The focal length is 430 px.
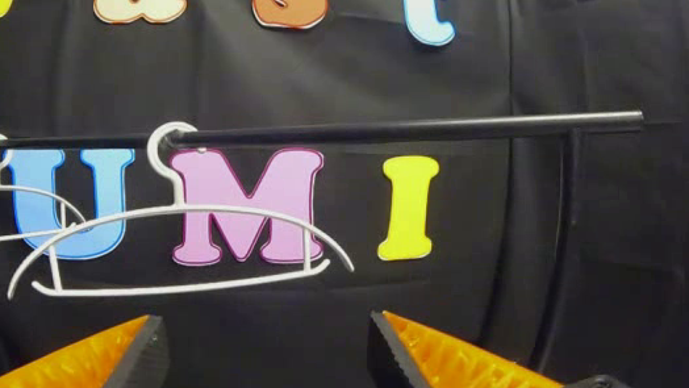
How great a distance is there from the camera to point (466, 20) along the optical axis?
1.105 m

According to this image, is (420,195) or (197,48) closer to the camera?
(197,48)

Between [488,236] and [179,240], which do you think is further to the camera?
[488,236]

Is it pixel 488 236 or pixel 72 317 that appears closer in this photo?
pixel 72 317

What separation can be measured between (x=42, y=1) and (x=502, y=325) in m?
1.625

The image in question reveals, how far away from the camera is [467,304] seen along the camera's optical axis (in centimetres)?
119.3

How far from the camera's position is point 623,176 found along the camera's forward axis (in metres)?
0.919

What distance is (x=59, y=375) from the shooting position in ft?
0.304

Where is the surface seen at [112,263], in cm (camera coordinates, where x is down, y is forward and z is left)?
(19.9, 85.1, 51.7)

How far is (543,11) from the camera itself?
108.2cm

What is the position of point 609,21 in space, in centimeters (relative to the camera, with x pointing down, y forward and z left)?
(-47.3, 89.0, -74.8)

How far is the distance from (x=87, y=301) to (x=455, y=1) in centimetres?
134.3

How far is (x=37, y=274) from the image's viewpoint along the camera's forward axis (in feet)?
2.612

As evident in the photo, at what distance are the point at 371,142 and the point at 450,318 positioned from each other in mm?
1004

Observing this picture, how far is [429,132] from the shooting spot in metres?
0.320

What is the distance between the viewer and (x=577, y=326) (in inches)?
39.93

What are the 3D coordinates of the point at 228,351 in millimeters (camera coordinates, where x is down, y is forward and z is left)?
(453, 957, 266)

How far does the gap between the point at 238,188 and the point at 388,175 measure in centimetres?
37.2

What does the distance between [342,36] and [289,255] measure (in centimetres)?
61.9

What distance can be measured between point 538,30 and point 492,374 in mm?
1294

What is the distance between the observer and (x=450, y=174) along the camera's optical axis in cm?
112.1
